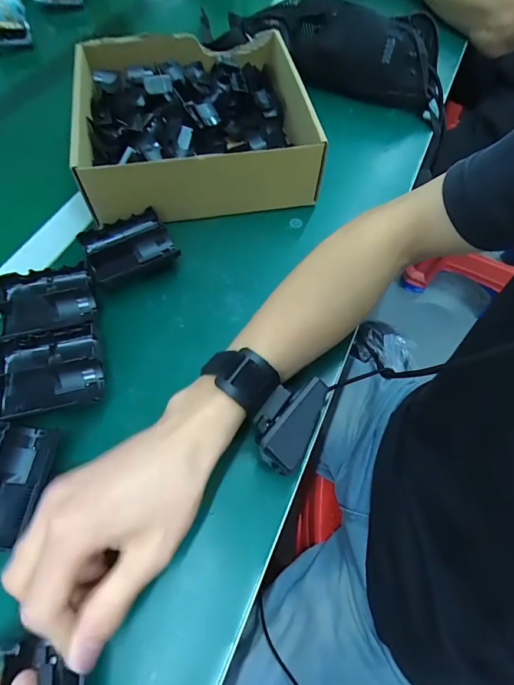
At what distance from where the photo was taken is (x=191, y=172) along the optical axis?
35.4 centimetres

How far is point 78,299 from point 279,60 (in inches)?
14.45

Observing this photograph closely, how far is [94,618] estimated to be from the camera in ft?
0.649

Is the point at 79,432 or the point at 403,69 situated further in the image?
the point at 403,69

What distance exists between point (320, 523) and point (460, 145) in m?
0.757

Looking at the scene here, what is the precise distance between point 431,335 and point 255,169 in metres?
1.008

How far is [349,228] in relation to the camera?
307mm

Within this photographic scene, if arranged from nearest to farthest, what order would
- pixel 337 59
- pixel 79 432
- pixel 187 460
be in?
1. pixel 187 460
2. pixel 79 432
3. pixel 337 59

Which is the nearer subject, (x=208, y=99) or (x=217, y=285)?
(x=217, y=285)

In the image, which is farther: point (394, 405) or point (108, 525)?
point (394, 405)

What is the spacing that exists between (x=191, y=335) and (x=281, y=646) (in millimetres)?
351

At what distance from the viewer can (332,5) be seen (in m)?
0.489

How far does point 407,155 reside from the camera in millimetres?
496

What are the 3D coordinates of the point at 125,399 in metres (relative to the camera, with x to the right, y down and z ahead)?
(-0.107, 0.047, 0.307)

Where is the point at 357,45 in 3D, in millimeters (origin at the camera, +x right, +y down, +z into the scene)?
(132, -389, 494)

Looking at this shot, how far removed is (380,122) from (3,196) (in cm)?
81.7

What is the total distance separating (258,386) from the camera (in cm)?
25.5

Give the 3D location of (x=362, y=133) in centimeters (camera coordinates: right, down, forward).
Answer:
(13.4, -26.7, 48.1)

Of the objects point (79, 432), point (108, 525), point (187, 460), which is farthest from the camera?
point (79, 432)

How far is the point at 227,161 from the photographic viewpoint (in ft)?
1.159

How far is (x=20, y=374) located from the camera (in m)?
0.287

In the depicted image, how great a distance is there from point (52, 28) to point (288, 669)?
3.146ft

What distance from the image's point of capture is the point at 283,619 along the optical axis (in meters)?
0.442
